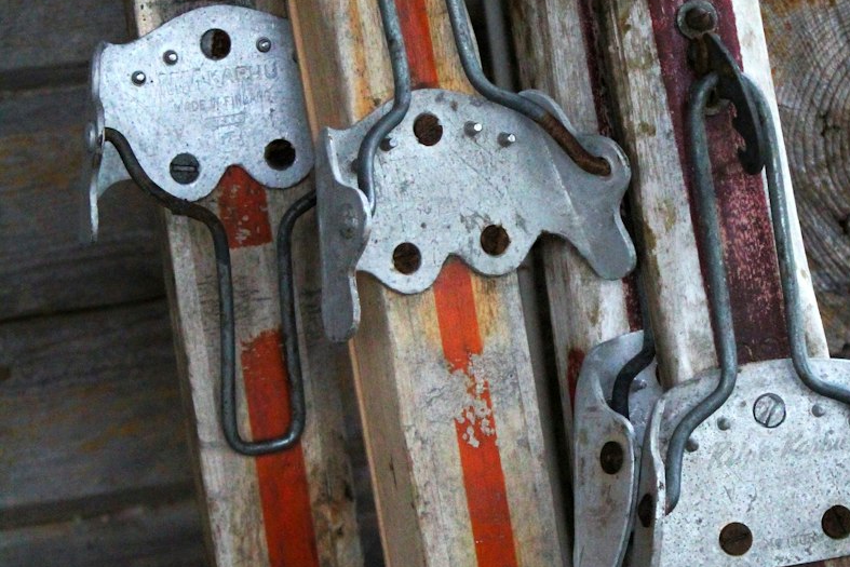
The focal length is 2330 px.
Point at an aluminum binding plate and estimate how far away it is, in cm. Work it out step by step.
Position in the image: (459, 198)
Opposite edges: (320, 220), (626, 172)
Apparent size = √((626 − 320)² + (220 − 172)²) = 310 px
Actual size ≈ 10.8 cm
Distance from the camera = focal length × actual size / apparent size = 2330 × 10.8 / 310 = 81.2 cm
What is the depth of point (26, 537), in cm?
92.9
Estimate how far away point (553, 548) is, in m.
0.819
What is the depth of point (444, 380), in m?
0.807
